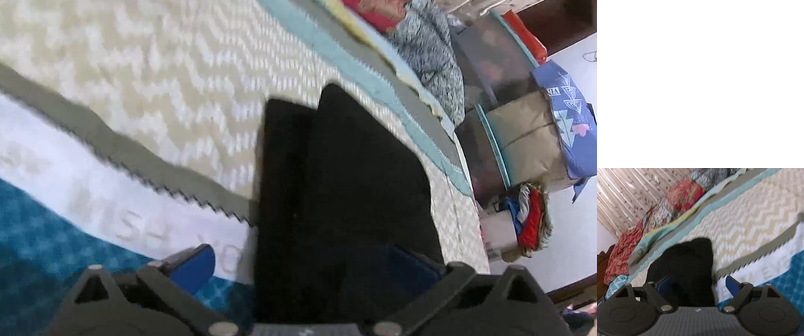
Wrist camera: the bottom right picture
Along the viewing direction, how far away is pixel (614, 236)?
1.28 meters

Judging from the image, how far is pixel (614, 236) from pixel (638, 228)?
0.72 meters

Depth to pixel (714, 218), please.
0.35 meters

How far is pixel (714, 218) from pixel (750, 239)?
0.19 meters

pixel (635, 171) or pixel (750, 239) nearer to camera
pixel (750, 239)

Let me know the depth of pixel (616, 198).
1.02 meters

What's the depth to pixel (674, 184)?
1.12 meters

What's the range from the camera to pixel (638, 228)?
1.05 meters

